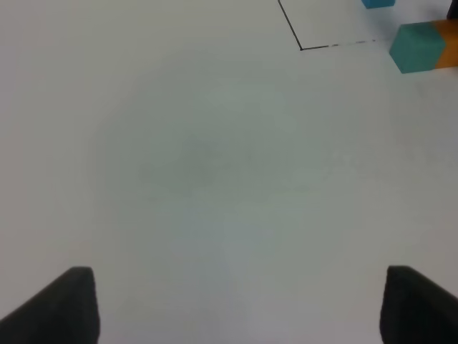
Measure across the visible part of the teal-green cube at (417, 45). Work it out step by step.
Physical size: about 5.5 cm
Edges: (415, 24), (420, 71)
Size in the image = sqrt((420 - 415)^2 + (71 - 24)^2) = 47 px
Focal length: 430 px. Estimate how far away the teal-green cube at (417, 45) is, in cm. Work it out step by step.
Depth = focal length * physical size / size in the image = 430 * 5.5 / 47 = 50.3 cm
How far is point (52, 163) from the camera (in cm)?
41.8
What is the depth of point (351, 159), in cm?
44.7
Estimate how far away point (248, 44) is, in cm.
54.2
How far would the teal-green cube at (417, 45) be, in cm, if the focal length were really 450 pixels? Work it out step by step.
Depth = focal length * physical size / size in the image = 450 * 5.5 / 47 = 52.7 cm
